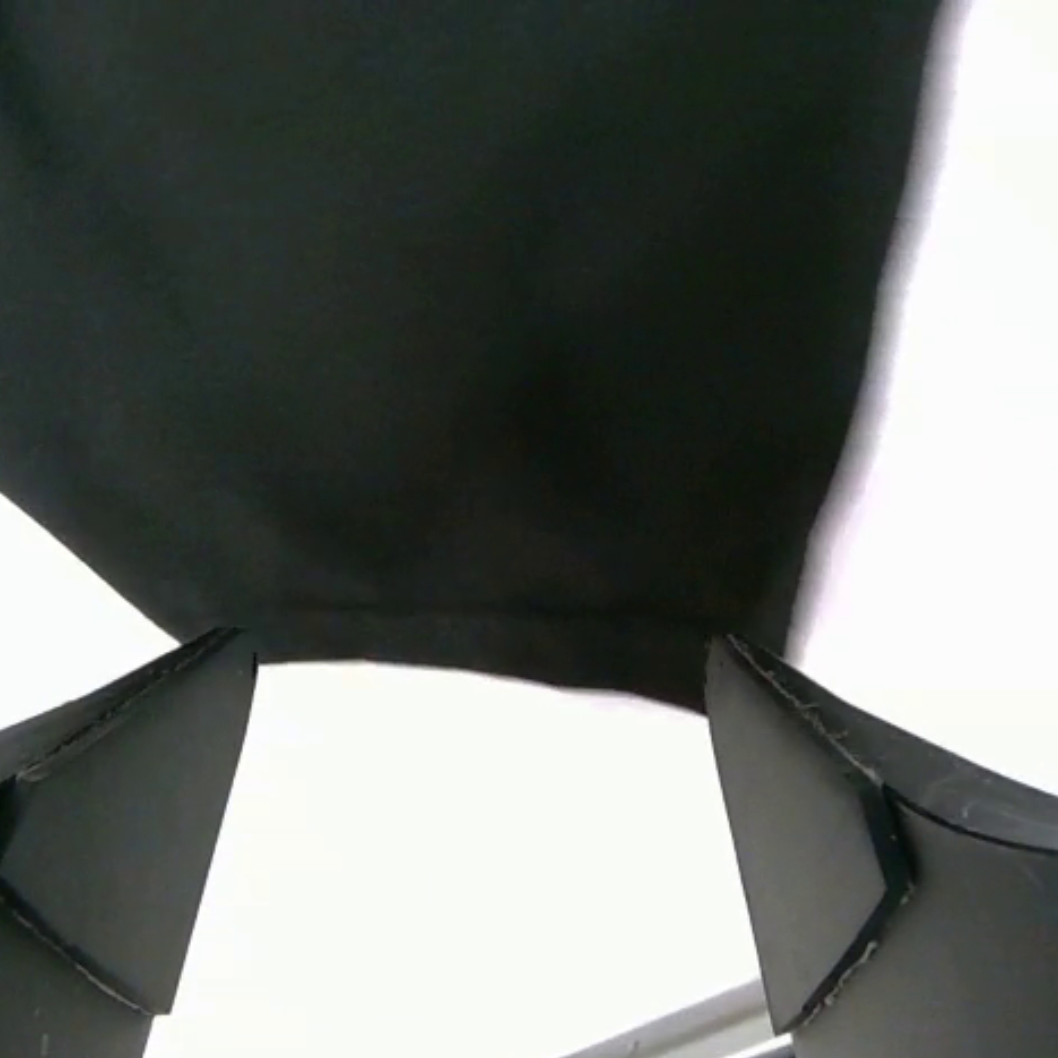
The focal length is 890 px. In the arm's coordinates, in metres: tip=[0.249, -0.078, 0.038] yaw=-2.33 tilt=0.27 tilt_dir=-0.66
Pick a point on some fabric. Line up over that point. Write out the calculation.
Fabric: at (429, 329)
Spot straight below the gripper: (482, 565)
Offset right in the image ≈ -0.007 m
Offset up in the image ≈ 0.048 m
Image right, in the arm's axes = (cos(yaw), sin(yaw)) = (cos(-2.33), sin(-2.33)) = (-0.688, -0.725)
Image up, in the arm's axes = (-sin(yaw), cos(yaw)) = (0.725, -0.688)
Move = offset right × image right + offset up × image up = -0.007 × (-0.688, -0.725) + 0.048 × (0.725, -0.688) = (0.040, -0.028) m
Target = tip + move = (0.249, -0.078) + (0.040, -0.028) = (0.289, -0.106) m
Distance to move = √(0.040² + (-0.028)²) = 0.049 m
Lined up before the move (within 0.02 m)? 0.049 ≥ 0.02, so no
